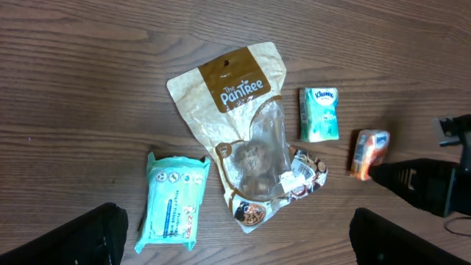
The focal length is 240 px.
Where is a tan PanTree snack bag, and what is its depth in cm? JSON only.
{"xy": [226, 96], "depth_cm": 28.5}
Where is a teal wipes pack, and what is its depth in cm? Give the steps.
Position in the image: (177, 174)
Endpoints: (167, 242), (179, 156)
Span in the image = √((179 − 167)² + (242 − 156)²) = 87 px
Real span ≈ 10.8 cm
Distance = focal length × real span / span in the image = 240 × 10.8 / 87 = 29.8 cm
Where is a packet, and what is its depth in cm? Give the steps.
Position in the image: (318, 99)
Endpoints: (318, 88), (320, 141)
Span in the image = √((320 − 318)² + (141 − 88)²) = 53 px
Real span ≈ 7.2 cm
Distance = focal length × real span / span in the image = 240 × 7.2 / 53 = 32.6 cm
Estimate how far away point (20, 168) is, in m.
0.27
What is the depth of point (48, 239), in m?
0.06
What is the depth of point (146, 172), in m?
0.30
